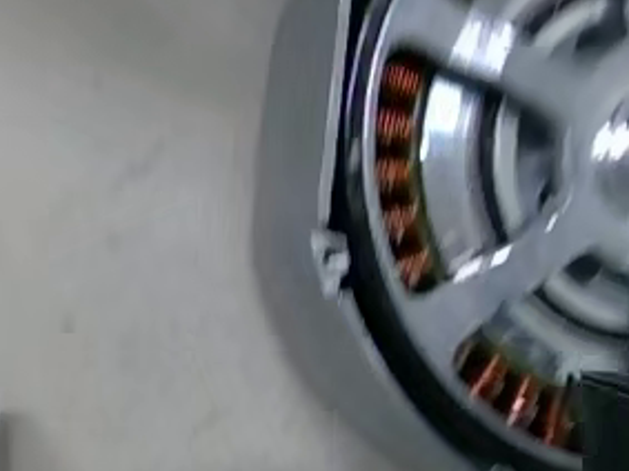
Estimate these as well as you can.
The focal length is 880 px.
Taking depth into account, pixel x=85, y=398 and pixel x=243, y=403 are 0.8 inches apart.
Measured point to point, pixel x=347, y=429 and pixel x=298, y=178 are 1.4 inches apart.
Measured point to point, pixel x=161, y=427 and pixel x=458, y=245 are 1.8 inches apart.
Seen from the camera, pixel x=243, y=403 lies at a depth of 4.7 inches.
Pixel x=298, y=178 sits 4.8 inches from the camera.
The distance from the camera to pixel x=163, y=12 is 4.8 inches.
